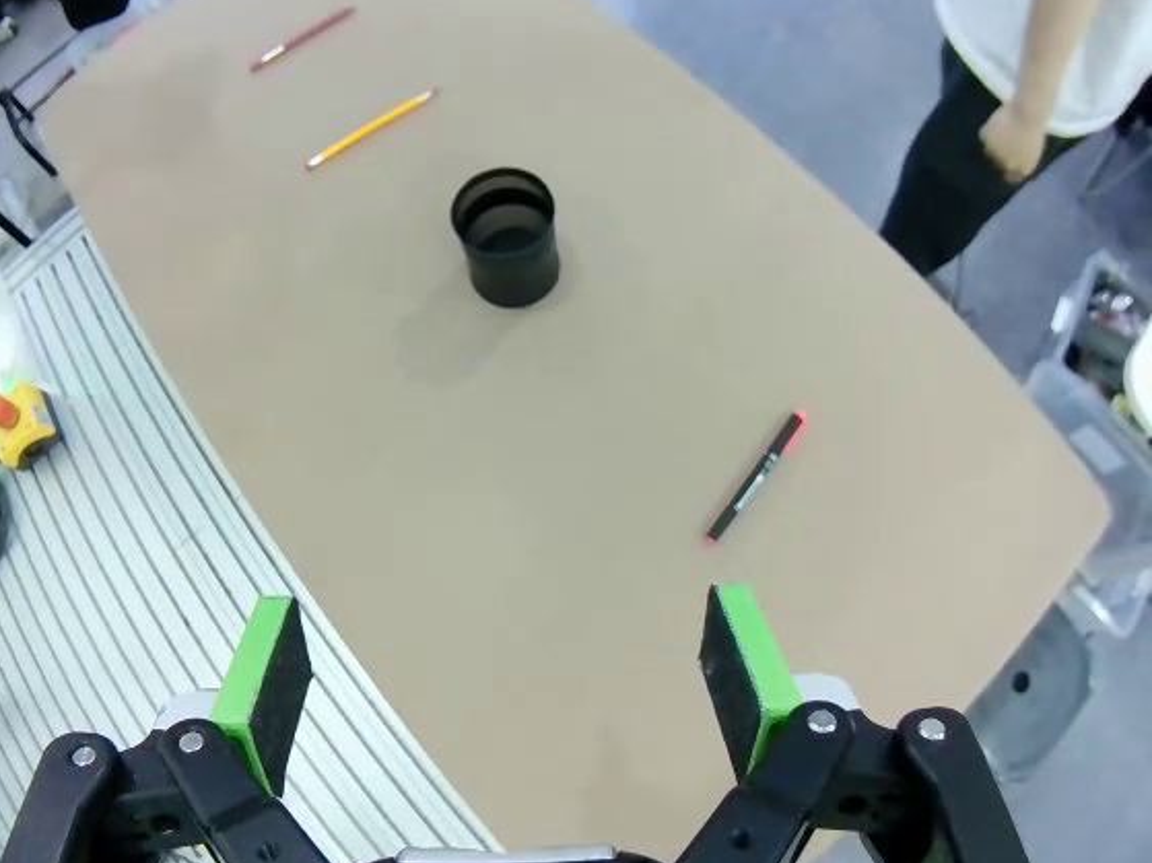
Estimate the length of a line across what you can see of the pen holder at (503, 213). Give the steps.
True span ≈ 12.0 cm
Edges: (498, 169), (512, 308)
Apparent span = √((512 - 498)² + (308 - 169)²) = 140 px
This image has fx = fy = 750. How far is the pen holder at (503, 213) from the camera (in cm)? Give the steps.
Distance from the camera = focal length × true span / apparent span = 750 × 12.0 / 140 = 64.3 cm
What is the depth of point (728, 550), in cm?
56.9
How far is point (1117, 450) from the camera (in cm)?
126.7
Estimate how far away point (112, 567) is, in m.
0.770
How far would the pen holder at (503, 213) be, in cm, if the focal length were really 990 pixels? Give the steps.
Distance from the camera = focal length × true span / apparent span = 990 × 12.0 / 140 = 84.9 cm
